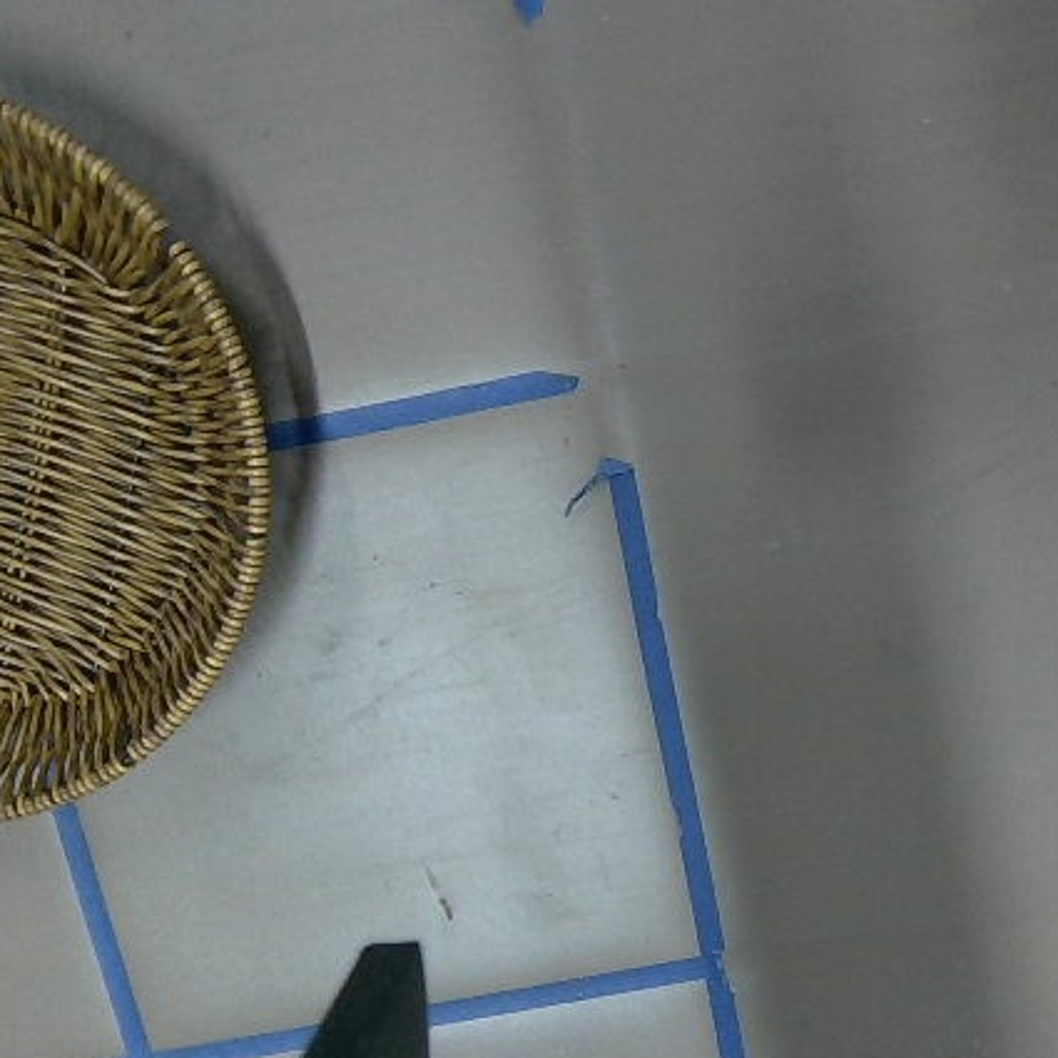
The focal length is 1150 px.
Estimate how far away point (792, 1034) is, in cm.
46.4
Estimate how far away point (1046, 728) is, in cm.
44.0
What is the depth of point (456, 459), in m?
0.42
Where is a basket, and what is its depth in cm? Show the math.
Pixel: (63, 471)
Edge pixels: (62, 133), (62, 802)
Apparent size = 802 - 133 = 669 px
Real size ≈ 22.1 cm
Depth = focal length · real size / apparent size = 1150 · 22.1 / 669 = 38.0 cm
